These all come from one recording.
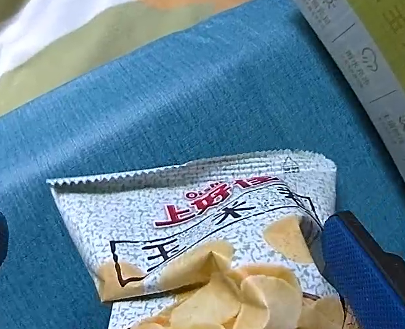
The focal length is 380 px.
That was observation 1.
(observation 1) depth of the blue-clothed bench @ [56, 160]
15.6 cm.
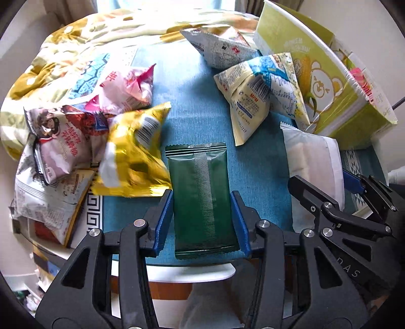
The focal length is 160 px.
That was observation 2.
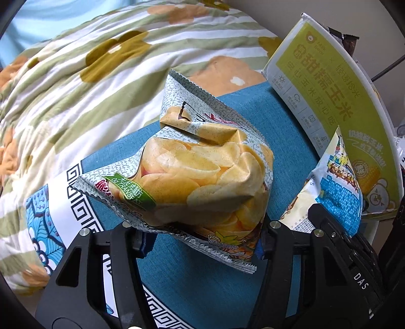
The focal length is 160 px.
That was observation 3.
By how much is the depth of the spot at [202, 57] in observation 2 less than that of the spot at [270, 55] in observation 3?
28.4 cm.
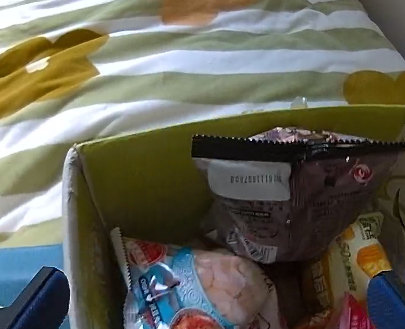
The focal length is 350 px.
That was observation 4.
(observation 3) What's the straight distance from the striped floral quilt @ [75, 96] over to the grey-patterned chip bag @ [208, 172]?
49.1 cm.
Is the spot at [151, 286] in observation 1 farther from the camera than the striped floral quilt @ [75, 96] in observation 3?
Nope.
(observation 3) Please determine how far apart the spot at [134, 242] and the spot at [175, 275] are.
8.7 cm.
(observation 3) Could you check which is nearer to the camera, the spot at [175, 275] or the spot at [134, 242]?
The spot at [134, 242].
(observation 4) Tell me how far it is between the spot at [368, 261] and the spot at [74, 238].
19.6 cm.
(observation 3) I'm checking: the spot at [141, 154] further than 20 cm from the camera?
Nope.
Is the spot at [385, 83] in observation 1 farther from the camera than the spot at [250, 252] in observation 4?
Nope.
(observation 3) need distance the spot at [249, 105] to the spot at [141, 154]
16.6 cm.
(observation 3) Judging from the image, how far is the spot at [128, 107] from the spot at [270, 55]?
62.4 cm.
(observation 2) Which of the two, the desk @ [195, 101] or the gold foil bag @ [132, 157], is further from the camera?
The desk.
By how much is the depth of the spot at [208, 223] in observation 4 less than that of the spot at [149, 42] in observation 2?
32.5 cm.
